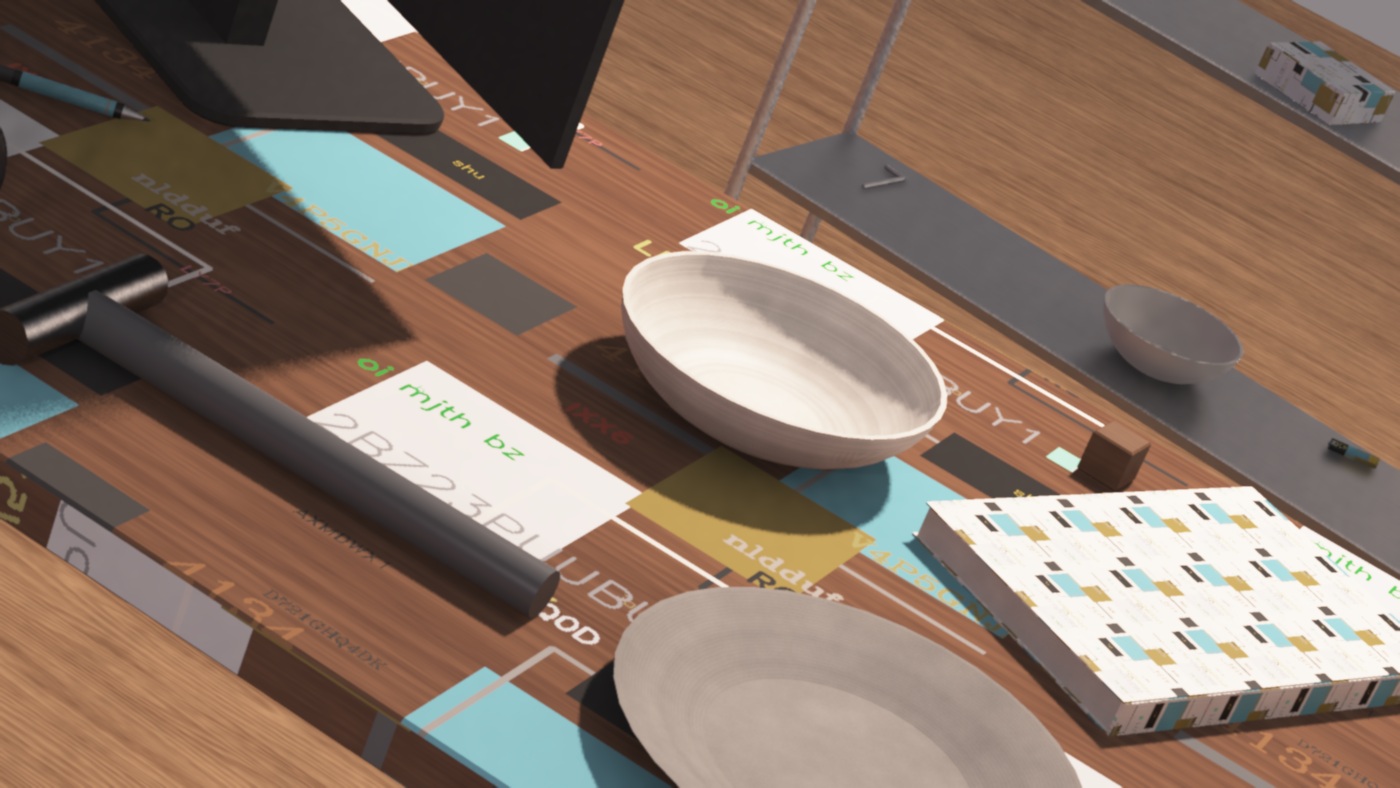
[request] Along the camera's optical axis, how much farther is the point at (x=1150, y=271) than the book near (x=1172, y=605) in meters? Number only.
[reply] 2.97
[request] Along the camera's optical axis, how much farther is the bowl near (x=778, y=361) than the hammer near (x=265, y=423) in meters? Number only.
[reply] 0.27
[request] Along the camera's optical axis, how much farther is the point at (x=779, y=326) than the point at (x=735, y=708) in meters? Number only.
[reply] 0.32
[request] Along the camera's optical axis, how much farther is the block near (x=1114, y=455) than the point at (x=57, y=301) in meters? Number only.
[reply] 0.27
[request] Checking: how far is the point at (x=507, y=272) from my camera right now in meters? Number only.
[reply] 1.79
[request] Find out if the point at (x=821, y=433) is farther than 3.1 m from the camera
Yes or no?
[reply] no
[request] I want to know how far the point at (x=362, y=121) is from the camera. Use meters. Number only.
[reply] 1.87
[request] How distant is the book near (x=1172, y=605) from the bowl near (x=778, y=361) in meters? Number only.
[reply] 0.26
